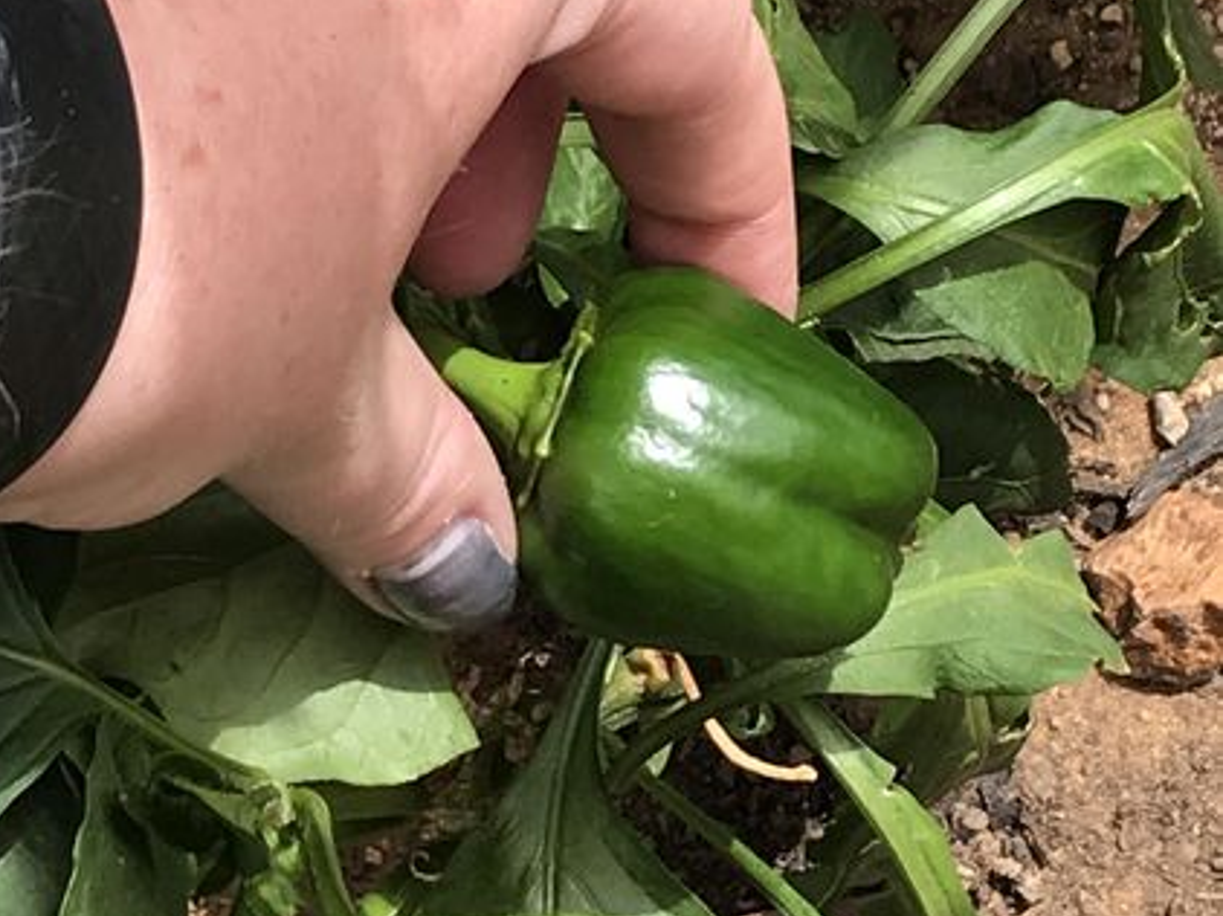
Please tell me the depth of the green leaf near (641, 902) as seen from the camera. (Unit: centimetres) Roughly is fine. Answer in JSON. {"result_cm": 37}
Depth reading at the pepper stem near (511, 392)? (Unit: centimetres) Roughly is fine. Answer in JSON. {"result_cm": 34}
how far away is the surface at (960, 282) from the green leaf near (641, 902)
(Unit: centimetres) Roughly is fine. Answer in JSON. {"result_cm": 8}
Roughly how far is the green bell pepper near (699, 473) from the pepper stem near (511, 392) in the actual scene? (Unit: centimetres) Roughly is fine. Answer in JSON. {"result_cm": 2}
